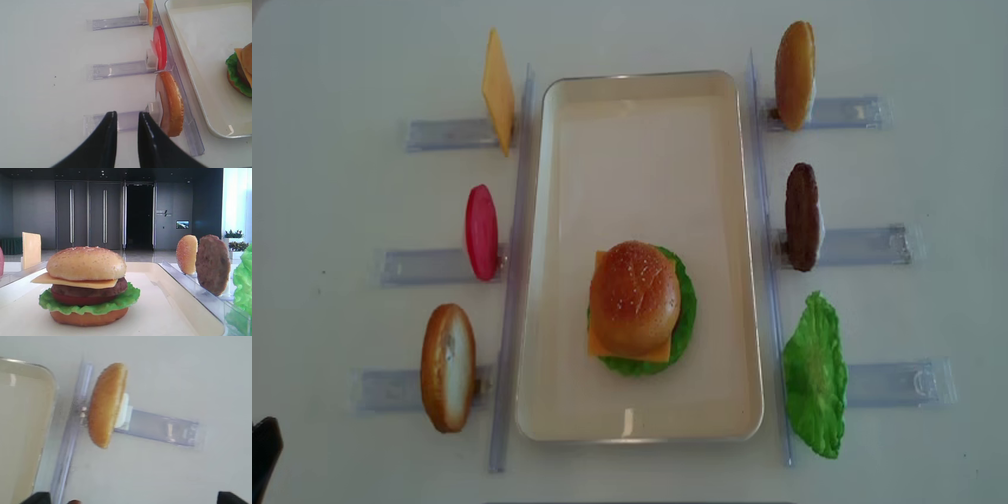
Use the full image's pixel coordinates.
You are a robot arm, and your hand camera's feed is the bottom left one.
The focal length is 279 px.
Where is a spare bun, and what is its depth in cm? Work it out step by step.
Position in the image: (105, 404)
Edge pixels: (95, 444), (116, 363)
Size in the image = √((116 − 95)² + (444 − 363)²) = 84 px
Real size ≈ 8.6 cm
Distance from the camera = focal length × real size / size in the image = 279 × 8.6 / 84 = 28.6 cm
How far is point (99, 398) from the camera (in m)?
0.27
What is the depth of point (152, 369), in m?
0.37
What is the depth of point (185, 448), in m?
0.36
